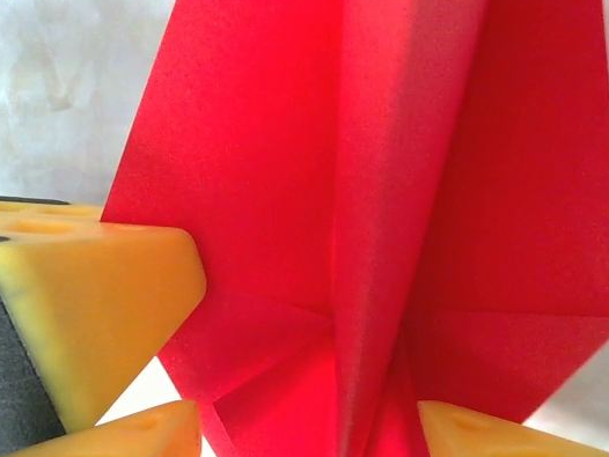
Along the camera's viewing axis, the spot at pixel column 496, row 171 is 4 inches out.
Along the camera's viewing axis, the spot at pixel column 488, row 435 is 3 inches out.
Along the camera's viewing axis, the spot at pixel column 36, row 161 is 7 inches out.
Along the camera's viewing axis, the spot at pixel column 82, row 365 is 3 inches out.
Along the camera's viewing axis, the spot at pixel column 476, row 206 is 4 inches out.
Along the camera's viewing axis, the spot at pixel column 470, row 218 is 4 inches out.
